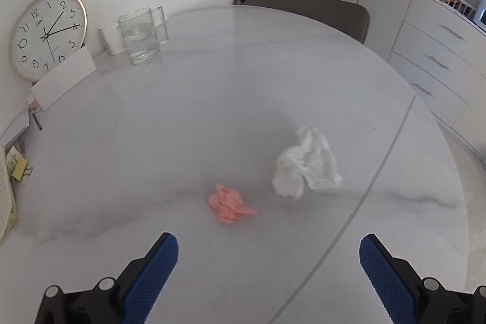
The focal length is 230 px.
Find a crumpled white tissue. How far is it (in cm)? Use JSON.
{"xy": [306, 164], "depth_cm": 27.5}
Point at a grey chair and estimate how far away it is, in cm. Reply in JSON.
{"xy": [309, 8], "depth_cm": 59.3}
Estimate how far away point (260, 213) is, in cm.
26.1
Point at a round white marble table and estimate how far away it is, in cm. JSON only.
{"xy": [236, 304], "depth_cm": 20.7}
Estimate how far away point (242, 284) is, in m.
0.219
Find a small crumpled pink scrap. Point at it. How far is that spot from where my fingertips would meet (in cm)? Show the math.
Where the fingertips would meet: pixel (267, 235), depth ≈ 13.1 cm
Small crumpled pink scrap: pixel (229, 204), depth ≈ 24.0 cm
Ahead = object depth - fingertip depth = 24.0 - 13.1 = 10.9 cm
Right of the fingertips ≈ -4.2 cm
Down from the fingertips ≈ -0.5 cm
Distance = sqrt(ahead^2 + right^2 + down^2) = sqrt(10.9^2 + (-4.2)^2 + (-0.5)^2) = 11.7 cm
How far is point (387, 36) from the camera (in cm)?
137.2
